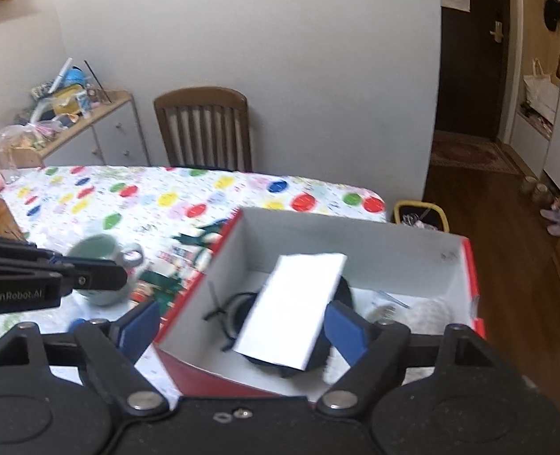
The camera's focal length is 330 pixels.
Q1. depth from camera for the point at (x=441, y=68)
A1. 2.29 metres

Q2. Depth of the folded white cloth at pixel (x=291, y=307) from the viewer?
A2. 0.33 metres

Q3. Say the depth of the point at (x=269, y=62).
A3. 1.15 metres

Q4. Depth estimate for the point at (x=198, y=167), please.
A4. 1.41 metres

Q5. What's the spatial distance between the point at (x=189, y=376) and the folded white cloth at pixel (x=291, y=307)?
A5. 0.12 metres

Q6. how far away is the point at (x=464, y=138) from the point at (x=480, y=178)
A6. 0.70 metres

Q7. Estimate the true distance between the point at (x=269, y=62) and the point at (x=441, y=68).
A7. 1.94 metres

Q8. What distance separates the point at (x=464, y=138) from the camera?
A8. 2.56 metres

